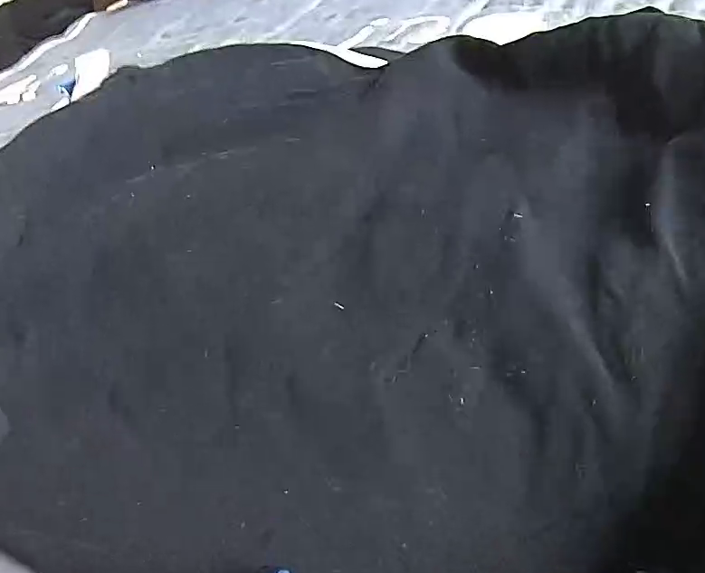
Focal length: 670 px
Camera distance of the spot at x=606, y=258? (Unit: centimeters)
20.8
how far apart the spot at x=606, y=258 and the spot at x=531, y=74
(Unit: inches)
5.6
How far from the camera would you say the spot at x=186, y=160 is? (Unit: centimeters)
35.7
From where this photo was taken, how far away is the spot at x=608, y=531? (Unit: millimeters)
138
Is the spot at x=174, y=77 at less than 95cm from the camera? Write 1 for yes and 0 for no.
1
